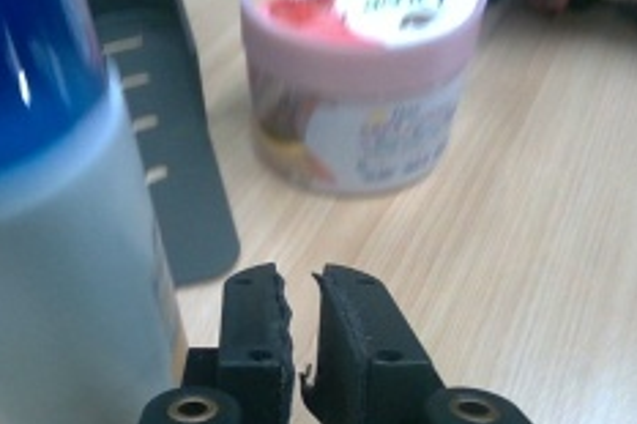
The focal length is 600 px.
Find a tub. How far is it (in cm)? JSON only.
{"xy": [362, 64], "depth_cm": 21.0}
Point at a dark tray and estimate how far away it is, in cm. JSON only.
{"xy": [192, 176], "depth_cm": 27.2}
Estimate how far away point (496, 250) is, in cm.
23.7
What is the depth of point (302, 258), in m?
0.240
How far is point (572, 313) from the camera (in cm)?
21.7
